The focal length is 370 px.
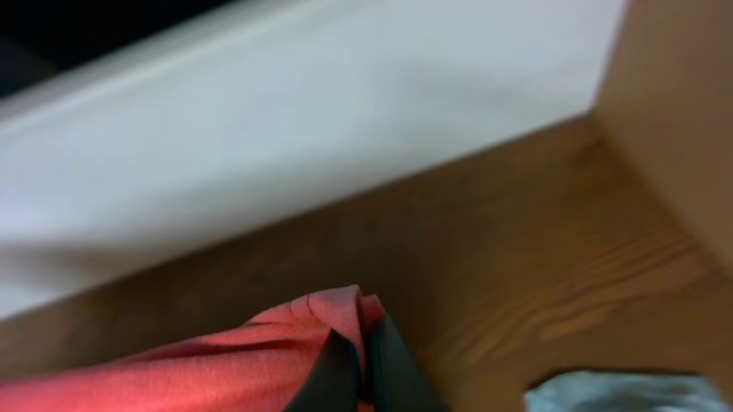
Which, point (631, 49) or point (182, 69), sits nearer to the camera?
point (182, 69)

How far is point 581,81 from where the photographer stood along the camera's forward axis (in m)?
0.625

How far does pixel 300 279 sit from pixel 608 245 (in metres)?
0.499

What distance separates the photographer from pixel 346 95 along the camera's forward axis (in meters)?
0.540

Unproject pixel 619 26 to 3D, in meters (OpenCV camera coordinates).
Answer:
(0.376, -0.261, 0.541)

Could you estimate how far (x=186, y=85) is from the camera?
471 mm

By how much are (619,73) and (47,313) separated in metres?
1.180

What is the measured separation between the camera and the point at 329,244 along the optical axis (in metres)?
0.689

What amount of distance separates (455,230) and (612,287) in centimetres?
23.8

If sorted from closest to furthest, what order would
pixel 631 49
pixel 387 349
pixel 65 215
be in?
pixel 387 349 → pixel 631 49 → pixel 65 215

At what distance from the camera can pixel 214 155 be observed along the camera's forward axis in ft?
1.865

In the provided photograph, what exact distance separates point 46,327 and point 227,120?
0.648 metres

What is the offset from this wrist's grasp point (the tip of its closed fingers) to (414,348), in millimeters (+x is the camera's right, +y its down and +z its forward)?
(76, 180, 459)

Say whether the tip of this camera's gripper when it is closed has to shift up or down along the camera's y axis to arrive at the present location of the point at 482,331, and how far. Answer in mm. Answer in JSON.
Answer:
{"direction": "down", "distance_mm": 151}

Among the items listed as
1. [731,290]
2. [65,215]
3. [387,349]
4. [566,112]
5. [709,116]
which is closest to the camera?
[387,349]

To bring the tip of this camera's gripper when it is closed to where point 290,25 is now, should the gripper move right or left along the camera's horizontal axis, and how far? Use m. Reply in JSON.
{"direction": "left", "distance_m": 0.087}

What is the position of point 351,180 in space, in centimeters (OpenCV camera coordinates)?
(-2.2, -4.5, 68.9)

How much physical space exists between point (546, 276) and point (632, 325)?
0.391ft

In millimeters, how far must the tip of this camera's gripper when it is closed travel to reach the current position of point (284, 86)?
467

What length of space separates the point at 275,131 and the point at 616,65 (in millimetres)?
539

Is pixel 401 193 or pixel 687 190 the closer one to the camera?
pixel 687 190

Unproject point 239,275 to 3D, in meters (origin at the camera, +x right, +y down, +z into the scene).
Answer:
(-0.234, 0.135, 0.705)

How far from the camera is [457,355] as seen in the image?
53.2cm

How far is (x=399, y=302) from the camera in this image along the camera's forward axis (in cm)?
59.6

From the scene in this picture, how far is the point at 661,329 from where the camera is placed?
1.585ft

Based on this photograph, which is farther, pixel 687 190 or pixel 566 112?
pixel 566 112

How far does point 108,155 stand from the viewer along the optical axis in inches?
20.64
